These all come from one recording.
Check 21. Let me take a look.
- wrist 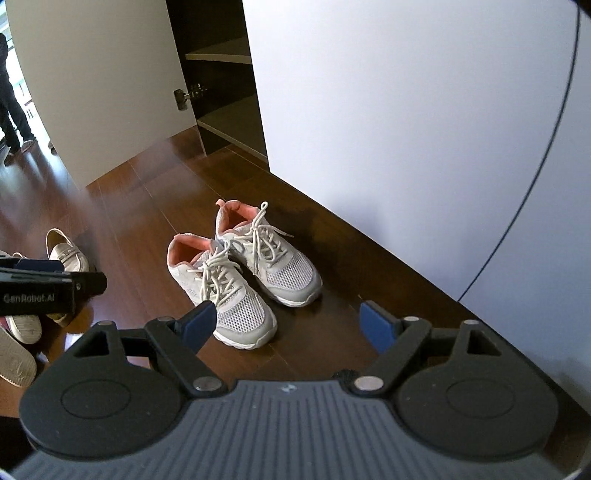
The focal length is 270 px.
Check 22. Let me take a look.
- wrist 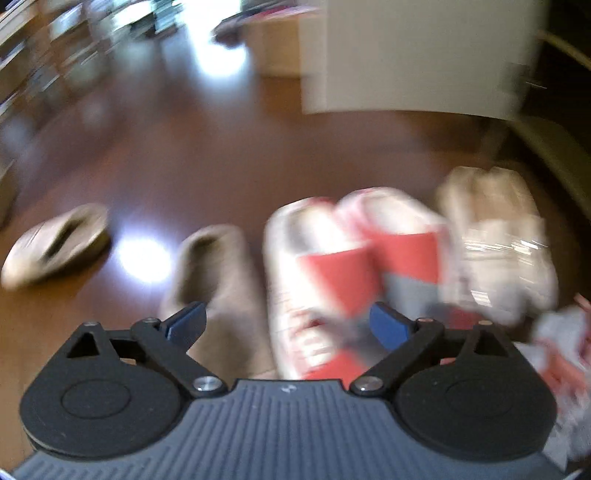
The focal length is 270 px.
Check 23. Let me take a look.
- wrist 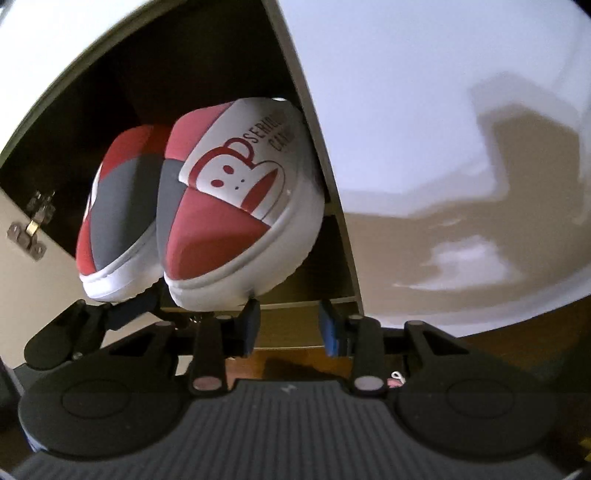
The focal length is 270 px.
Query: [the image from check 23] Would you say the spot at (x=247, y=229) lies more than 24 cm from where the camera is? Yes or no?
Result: no
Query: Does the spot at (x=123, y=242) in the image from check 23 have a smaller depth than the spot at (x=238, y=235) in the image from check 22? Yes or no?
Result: yes
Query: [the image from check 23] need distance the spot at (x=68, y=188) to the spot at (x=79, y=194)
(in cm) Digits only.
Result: 2.2
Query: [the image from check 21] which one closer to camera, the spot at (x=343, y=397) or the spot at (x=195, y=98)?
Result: spot at (x=343, y=397)
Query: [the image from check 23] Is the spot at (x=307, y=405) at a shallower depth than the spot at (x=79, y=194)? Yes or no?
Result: yes
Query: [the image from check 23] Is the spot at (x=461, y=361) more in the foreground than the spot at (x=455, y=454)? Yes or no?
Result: no
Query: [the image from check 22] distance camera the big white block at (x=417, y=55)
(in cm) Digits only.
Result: 25.8
